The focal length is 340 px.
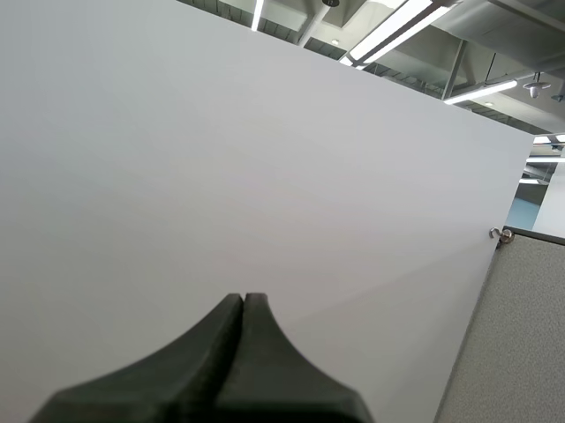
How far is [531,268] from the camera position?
0.478m

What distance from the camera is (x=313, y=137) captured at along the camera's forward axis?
44.7 cm

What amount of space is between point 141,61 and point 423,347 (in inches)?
22.06

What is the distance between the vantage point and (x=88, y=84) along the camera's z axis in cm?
39.4

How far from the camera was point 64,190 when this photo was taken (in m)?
0.406

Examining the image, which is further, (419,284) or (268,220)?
(419,284)

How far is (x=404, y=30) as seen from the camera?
2.403 m

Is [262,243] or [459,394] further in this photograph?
[459,394]

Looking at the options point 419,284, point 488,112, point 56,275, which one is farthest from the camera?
point 488,112

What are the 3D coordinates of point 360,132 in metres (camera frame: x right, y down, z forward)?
(0.102, -0.111, 0.458)

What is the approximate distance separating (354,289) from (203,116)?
1.020 feet

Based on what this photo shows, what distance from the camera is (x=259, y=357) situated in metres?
0.072

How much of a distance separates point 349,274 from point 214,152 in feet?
0.815

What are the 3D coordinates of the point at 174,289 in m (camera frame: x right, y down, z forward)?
(-0.144, 0.097, 0.445)

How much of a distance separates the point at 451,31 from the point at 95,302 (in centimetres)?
302.2

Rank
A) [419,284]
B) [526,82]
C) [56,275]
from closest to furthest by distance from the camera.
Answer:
[56,275] → [419,284] → [526,82]

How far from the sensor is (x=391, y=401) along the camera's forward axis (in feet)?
1.747

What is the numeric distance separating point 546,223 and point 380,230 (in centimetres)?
567.4

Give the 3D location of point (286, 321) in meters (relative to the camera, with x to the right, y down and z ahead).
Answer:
(0.003, 0.149, 0.478)

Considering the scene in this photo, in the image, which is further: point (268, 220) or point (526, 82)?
point (526, 82)

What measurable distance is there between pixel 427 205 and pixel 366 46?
2.827 m

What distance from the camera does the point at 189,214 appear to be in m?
0.434

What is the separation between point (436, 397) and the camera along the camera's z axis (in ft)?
1.794
